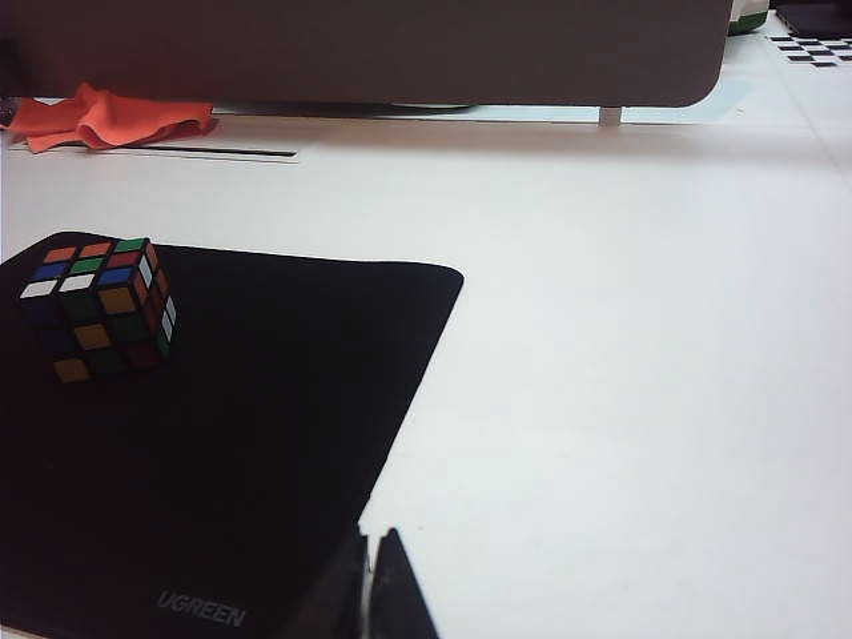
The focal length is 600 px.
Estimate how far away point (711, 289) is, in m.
0.39
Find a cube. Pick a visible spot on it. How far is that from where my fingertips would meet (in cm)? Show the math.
Where the fingertips would meet: pixel (377, 553), depth ≈ 9.6 cm
Cube: pixel (96, 300), depth ≈ 32.1 cm
Forward = object depth - fingertip depth = 32.1 - 9.6 = 22.5 cm
Right of the fingertips ≈ -16.9 cm
Down from the fingertips ≈ -4.6 cm
Total distance = sqrt(forward^2 + right^2 + down^2) = sqrt(22.5^2 + (-16.9)^2 + (-4.6)^2) = 28.5 cm
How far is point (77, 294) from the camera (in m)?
0.32
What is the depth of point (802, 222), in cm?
45.6
